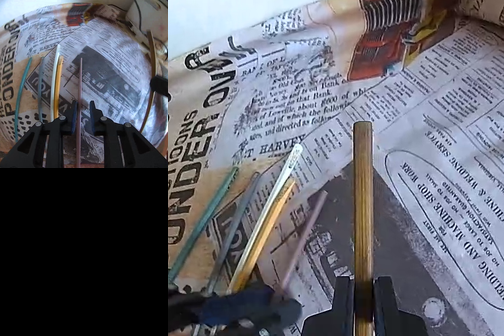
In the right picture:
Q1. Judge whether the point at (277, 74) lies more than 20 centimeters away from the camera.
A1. yep

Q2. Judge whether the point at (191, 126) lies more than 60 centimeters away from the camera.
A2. nope

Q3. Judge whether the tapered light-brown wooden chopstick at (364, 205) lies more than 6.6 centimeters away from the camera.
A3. yep

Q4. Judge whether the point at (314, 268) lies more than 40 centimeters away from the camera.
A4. nope

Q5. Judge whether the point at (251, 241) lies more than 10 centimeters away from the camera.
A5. yep

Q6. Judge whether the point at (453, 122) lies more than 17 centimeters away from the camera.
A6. yep

